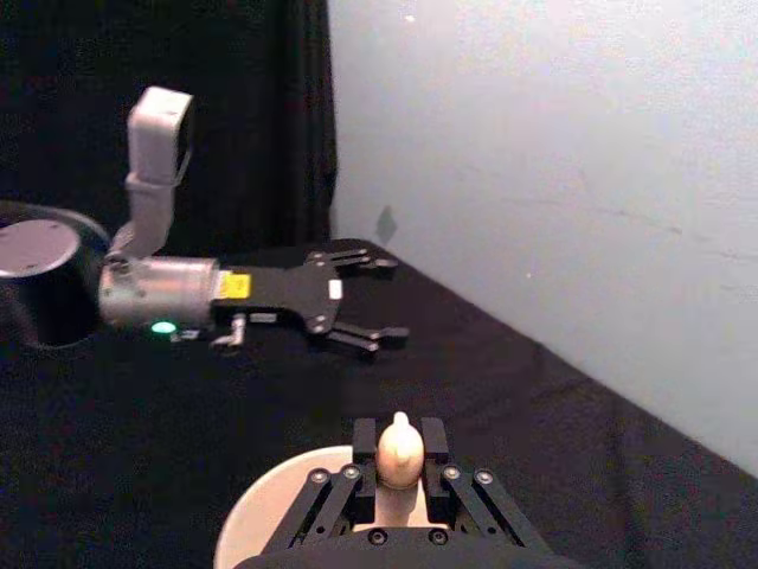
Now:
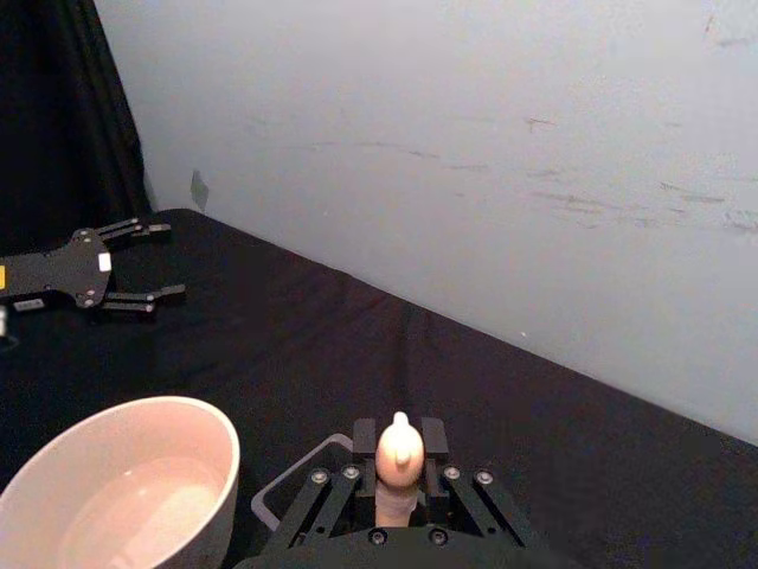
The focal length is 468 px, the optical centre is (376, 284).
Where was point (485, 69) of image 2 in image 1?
out of view
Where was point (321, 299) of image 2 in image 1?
[514, 367]
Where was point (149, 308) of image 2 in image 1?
[373, 347]
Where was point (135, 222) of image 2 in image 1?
[363, 253]
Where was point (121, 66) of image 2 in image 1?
[337, 101]
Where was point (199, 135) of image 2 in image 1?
[401, 173]
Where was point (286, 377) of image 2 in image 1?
[480, 451]
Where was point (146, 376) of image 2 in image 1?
[334, 411]
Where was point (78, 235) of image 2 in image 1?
[313, 257]
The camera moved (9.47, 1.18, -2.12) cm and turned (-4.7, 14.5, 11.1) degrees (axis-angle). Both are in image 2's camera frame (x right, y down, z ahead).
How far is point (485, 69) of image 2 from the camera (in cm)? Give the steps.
Match in image 1: out of view, so can't triangulate
Estimated depth ≈ 38.9 cm
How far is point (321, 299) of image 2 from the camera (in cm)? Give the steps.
Match in image 1: (514, 367)
Lens distortion: small
Corrected for the turn = (514, 367) rotated by (4.7, -14.5, -11.1) degrees = (401, 310)
Parallax in x = 401 - 321 = 80 px
Pixels from centre = 401 - 376 = 25 px
Depth = (focal length × move right - pixels from centre × move ahead) / parallax = (468 × 9.47 - 25 × (-2.12)) / 80 = (4431.96 - (-53)) / 80 = 4484.96 / 80 = 56.1 cm
